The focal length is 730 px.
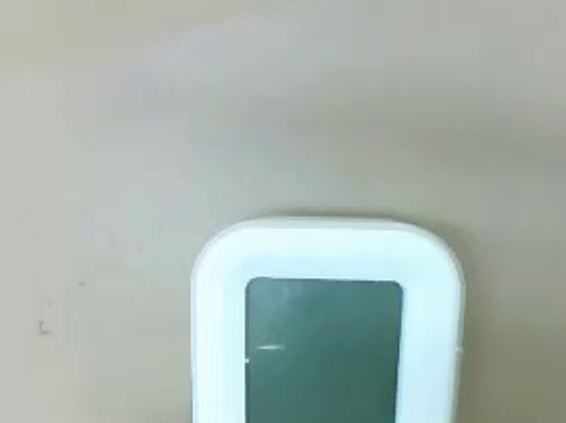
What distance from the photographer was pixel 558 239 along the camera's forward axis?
225 mm

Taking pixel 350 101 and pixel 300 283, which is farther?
pixel 350 101

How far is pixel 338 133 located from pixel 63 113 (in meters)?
0.091

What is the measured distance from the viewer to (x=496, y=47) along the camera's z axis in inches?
8.75

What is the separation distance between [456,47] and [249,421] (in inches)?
5.18

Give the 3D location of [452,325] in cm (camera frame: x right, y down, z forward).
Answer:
(4.5, 3.0, 18.8)

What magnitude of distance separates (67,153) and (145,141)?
2.8cm

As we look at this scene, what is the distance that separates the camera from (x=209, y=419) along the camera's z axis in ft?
0.642

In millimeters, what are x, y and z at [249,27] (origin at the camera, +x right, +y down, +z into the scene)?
(-11, -60, 229)

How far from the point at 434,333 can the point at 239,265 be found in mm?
55

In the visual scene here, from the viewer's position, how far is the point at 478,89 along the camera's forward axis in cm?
22.4

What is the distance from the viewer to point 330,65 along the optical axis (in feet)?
0.746

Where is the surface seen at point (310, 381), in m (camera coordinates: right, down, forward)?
(0.007, 0.046, 0.193)

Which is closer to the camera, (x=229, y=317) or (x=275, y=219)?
(x=229, y=317)

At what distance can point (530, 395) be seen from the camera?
22.9 cm

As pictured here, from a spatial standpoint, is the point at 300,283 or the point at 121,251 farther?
the point at 121,251

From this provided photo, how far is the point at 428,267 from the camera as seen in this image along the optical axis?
0.188 m

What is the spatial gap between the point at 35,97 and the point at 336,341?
0.132m

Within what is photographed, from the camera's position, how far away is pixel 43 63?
0.236 m

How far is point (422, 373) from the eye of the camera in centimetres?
19.0
